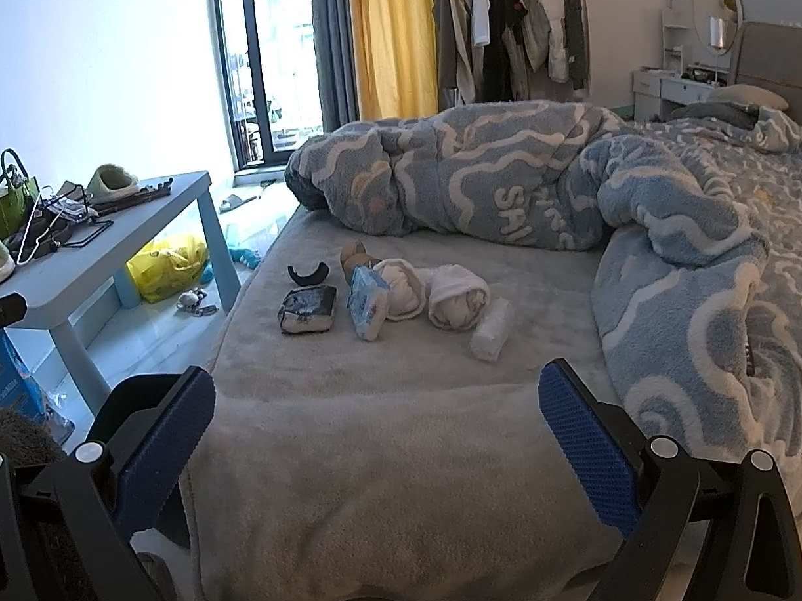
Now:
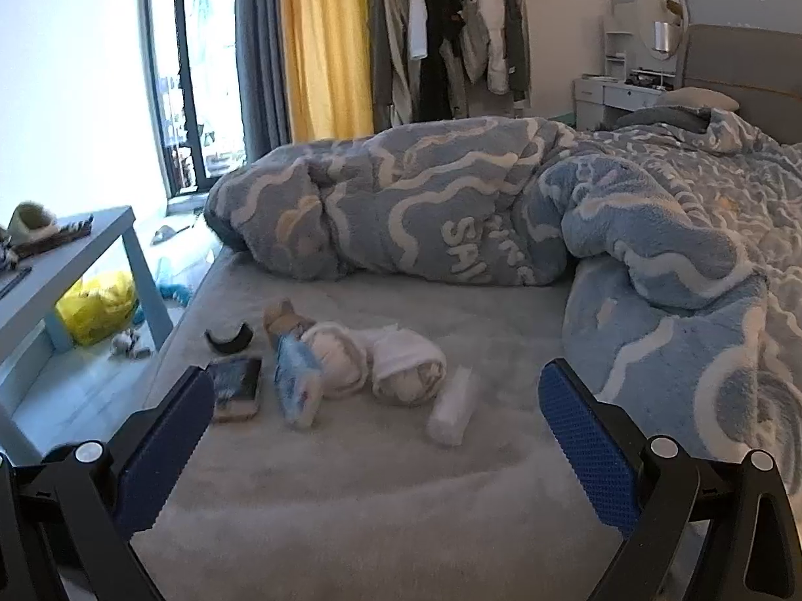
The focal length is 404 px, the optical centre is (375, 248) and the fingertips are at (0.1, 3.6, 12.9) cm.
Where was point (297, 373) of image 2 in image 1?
[369, 291]
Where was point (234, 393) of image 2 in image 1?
[314, 310]
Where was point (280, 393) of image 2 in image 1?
[352, 313]
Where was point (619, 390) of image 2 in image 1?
[631, 323]
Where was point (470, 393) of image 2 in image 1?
[507, 319]
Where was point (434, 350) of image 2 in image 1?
[481, 281]
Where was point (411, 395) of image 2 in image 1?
[459, 320]
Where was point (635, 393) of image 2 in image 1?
[643, 326]
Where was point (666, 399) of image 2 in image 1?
[666, 330]
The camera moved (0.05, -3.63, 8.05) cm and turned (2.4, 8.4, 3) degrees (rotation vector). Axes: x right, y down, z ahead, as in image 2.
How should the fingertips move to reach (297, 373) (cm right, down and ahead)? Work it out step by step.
In image 1: (369, 291)
Lens distortion: too large to triangulate
Depth ≈ 29.0 cm
Right of the camera ≈ -5.9 cm
Down from the camera ≈ 9.3 cm
From the fingertips = (right, down, depth) - fingertips = (-5.9, 9.3, 29.0) - (0.1, 3.6, 12.9) = (-6.0, 5.7, 16.1) cm
Between the fingers? no
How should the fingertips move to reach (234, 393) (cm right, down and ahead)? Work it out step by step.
In image 1: (314, 310)
Lens distortion: too large to triangulate
Depth ≈ 30.6 cm
Right of the camera ≈ -11.7 cm
Down from the camera ≈ 12.1 cm
From the fingertips = (right, down, depth) - fingertips = (-11.7, 12.1, 30.6) - (0.1, 3.6, 12.9) = (-11.8, 8.5, 17.7) cm
Between the fingers? no
